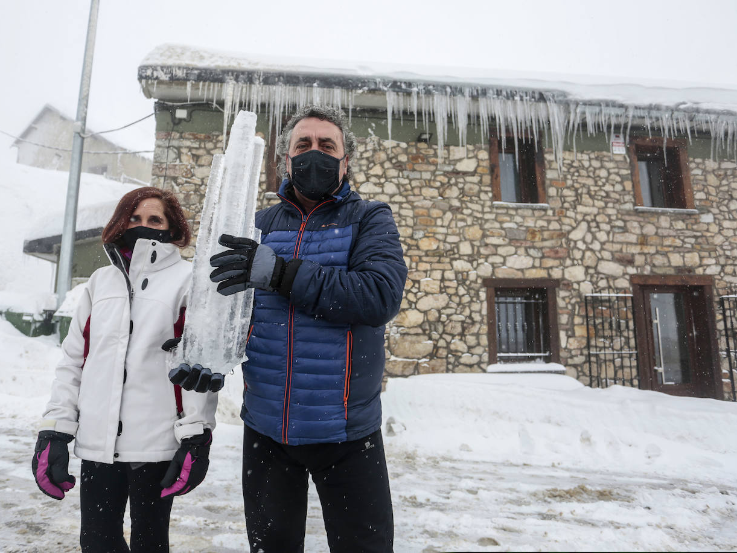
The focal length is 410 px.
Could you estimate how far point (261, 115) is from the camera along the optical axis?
6485 millimetres

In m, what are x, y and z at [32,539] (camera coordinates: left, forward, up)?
(1.72, 2.12, -1.35)

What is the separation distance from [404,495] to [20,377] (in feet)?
18.6

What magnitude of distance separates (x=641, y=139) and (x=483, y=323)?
439cm

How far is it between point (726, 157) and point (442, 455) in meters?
7.58

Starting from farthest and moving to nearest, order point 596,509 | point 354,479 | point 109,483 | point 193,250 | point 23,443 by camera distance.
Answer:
point 193,250
point 23,443
point 596,509
point 109,483
point 354,479

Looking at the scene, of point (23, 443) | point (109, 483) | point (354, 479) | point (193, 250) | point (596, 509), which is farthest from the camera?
point (193, 250)

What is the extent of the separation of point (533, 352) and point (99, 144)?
30846mm

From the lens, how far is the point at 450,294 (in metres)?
6.44

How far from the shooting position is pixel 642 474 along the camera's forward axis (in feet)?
12.1

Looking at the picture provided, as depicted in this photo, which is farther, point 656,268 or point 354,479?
point 656,268

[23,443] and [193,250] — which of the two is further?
[193,250]

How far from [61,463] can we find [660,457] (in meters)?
4.81

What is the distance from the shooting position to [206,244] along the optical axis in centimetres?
127

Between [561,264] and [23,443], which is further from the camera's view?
[561,264]

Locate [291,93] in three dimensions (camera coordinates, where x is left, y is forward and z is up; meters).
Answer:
(1.17, 6.25, 2.76)

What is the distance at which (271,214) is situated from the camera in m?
1.49

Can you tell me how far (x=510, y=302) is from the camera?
6767mm

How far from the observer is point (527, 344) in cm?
670

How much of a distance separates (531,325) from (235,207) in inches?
251

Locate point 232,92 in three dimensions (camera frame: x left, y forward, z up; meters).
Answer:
(2.04, 6.20, 2.75)

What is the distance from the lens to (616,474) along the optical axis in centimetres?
367

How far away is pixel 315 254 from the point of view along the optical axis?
1.31 m
